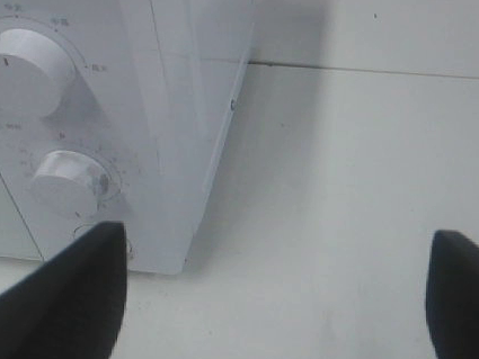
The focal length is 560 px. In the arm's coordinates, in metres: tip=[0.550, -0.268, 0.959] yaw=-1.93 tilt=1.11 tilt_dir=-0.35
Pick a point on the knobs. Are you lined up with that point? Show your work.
Knobs: at (25, 71)
Spot straight below the gripper: below the image
Gap right in the image ~ -0.112 m
Gap up in the image ~ 0.129 m
Image right, in the arm's axes = (cos(yaw), sin(yaw)) = (cos(-1.93), sin(-1.93)) = (-0.352, -0.936)
Image up, in the arm's axes = (-sin(yaw), cos(yaw)) = (0.936, -0.352)
Move = gap right * image right + gap up * image up = -0.112 * (-0.352, -0.936) + 0.129 * (0.936, -0.352) = (0.160, 0.059) m
New position = tip + move = (0.550, -0.268) + (0.160, 0.059) = (0.710, -0.209) m
Length of the move = sqrt(0.160**2 + 0.059**2) = 0.171 m
Lined up (within 0.02 m)? 0.171 >= 0.02, so no
